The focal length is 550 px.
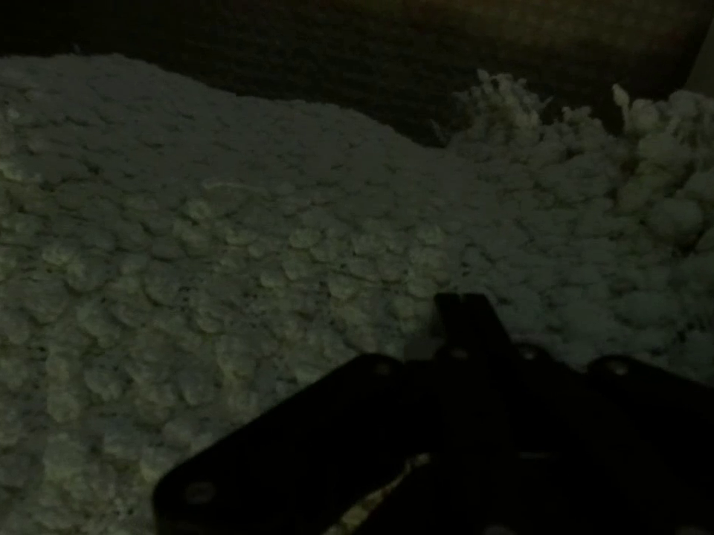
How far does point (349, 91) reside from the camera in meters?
0.63

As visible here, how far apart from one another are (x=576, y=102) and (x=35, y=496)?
0.64 m

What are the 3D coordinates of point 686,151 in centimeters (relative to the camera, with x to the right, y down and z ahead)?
(13.0, -4.6, 21.5)

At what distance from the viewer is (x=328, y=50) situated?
0.62m

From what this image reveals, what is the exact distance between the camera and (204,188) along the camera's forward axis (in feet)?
0.64

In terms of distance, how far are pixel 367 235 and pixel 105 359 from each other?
3.46 inches

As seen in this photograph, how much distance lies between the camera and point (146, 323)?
151 mm

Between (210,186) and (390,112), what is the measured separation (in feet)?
1.57

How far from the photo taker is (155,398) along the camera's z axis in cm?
13.4

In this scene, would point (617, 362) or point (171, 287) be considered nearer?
point (617, 362)

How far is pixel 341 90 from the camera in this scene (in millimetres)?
634

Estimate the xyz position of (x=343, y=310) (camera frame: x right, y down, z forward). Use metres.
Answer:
(-0.004, 0.013, 0.165)

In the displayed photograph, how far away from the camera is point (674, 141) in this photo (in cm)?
22.1

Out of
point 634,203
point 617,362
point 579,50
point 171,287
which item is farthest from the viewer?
point 579,50

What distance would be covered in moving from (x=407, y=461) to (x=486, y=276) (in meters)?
0.08

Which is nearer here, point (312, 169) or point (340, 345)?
point (340, 345)

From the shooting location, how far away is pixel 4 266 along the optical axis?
6.07 inches

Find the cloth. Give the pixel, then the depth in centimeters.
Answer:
(176, 297), 15.9 centimeters
